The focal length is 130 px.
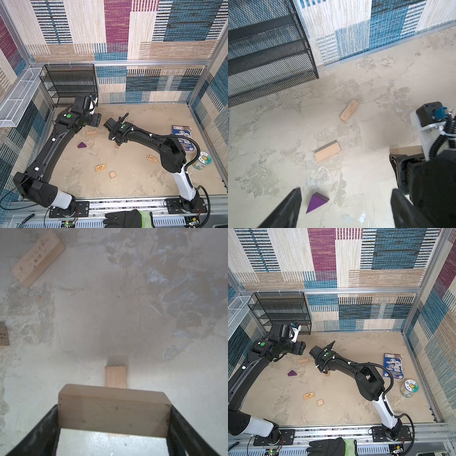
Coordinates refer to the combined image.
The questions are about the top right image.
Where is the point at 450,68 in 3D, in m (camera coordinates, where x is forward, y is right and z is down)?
(0.440, 0.387, -0.154)

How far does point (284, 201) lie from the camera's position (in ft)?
0.26

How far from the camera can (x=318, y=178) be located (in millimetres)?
369

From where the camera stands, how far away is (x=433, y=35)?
19.59 inches

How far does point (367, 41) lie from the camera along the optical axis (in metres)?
0.49

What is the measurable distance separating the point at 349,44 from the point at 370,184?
45.3cm

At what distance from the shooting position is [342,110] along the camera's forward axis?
0.43 metres

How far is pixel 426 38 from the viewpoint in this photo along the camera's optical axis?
49.6cm

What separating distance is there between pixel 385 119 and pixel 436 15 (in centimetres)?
46.0

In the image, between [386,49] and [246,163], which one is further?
[386,49]

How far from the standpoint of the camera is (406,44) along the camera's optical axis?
498 mm

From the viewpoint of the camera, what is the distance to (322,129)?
417 mm

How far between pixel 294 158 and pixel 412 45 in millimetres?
577

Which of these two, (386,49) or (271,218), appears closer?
(271,218)

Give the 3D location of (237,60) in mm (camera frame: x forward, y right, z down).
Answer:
(408, -326, -157)

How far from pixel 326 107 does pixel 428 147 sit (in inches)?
12.61

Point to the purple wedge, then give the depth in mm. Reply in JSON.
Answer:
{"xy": [316, 202], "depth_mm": 323}

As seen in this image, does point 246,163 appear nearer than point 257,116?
Yes
